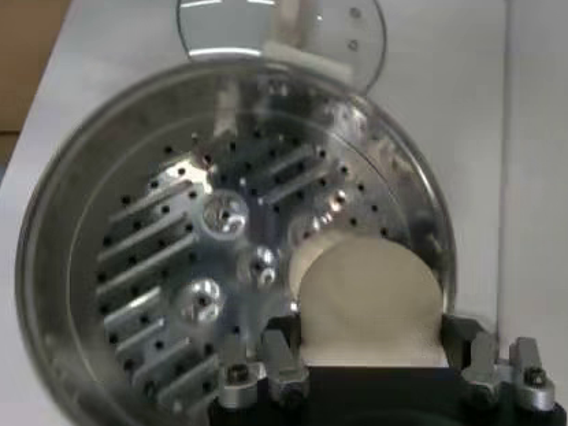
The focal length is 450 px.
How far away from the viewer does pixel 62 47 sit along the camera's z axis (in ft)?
1.922

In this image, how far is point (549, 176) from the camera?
0.506 m

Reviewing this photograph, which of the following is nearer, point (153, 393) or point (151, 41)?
point (153, 393)

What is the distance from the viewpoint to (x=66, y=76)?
57.6 cm

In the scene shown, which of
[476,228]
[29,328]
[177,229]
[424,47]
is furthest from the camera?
[424,47]

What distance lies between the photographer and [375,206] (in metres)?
0.407

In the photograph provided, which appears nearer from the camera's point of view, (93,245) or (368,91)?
(93,245)

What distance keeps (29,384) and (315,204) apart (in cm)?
33.9

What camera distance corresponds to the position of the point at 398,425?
13.0 cm

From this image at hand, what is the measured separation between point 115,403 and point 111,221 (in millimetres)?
139

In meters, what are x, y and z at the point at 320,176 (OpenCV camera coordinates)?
(0.035, -0.033, 0.408)

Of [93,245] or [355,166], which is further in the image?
[355,166]

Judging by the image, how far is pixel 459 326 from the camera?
0.639 feet

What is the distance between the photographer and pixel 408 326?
21.5 cm

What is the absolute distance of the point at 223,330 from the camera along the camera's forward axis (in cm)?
37.0

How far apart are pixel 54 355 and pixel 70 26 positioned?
44.5 cm

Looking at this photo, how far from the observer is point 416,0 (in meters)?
0.662

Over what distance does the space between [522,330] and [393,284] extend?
368mm

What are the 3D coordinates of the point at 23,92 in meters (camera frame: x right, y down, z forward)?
(-0.701, -0.329, 1.340)

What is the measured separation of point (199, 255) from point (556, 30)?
53.9cm

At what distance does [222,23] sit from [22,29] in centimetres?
105.8

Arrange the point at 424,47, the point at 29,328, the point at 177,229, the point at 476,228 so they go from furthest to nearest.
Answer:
the point at 424,47, the point at 476,228, the point at 177,229, the point at 29,328

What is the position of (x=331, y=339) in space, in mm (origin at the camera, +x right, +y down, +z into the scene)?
(24, 62, 220)
